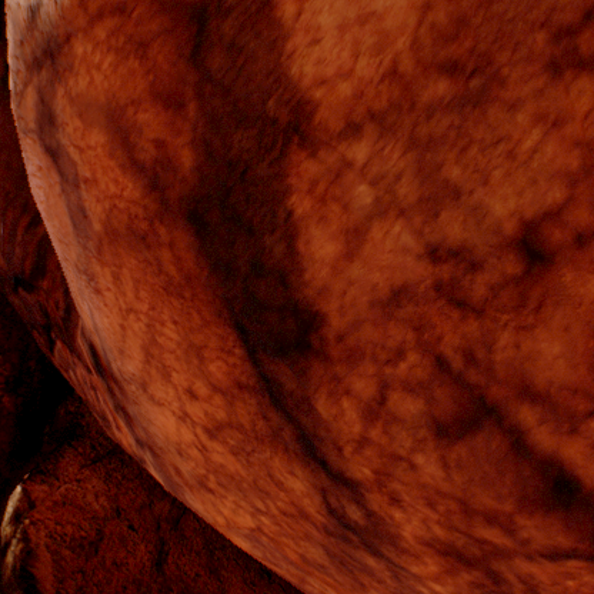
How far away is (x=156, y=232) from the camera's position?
102 inches

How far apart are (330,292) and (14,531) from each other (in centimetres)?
911

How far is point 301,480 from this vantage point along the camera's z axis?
2.90 metres

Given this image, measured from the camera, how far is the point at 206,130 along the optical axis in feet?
7.73

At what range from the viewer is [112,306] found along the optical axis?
3.47m

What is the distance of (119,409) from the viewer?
17.0ft

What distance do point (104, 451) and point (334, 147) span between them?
9317 millimetres

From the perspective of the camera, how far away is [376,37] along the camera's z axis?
7.61 ft

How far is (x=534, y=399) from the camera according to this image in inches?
79.4

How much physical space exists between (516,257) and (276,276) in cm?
113

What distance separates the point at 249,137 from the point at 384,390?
1454 mm

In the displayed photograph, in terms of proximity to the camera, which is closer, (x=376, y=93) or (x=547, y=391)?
(x=547, y=391)

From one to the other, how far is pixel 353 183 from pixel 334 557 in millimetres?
2657

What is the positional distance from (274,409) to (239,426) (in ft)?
1.57

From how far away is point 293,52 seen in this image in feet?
7.59

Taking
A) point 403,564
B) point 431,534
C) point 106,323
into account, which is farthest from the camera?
point 106,323

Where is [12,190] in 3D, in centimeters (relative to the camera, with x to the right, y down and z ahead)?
(-426, -160, 648)

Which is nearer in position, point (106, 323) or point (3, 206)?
point (106, 323)

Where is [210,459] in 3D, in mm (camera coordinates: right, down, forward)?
(-690, 1267, 3628)

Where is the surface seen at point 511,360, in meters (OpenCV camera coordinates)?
(0.92, 0.27, 2.06)

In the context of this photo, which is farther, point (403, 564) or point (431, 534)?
point (403, 564)

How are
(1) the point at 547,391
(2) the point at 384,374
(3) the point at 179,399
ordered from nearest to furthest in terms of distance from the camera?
(1) the point at 547,391 < (2) the point at 384,374 < (3) the point at 179,399

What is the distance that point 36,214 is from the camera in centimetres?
627
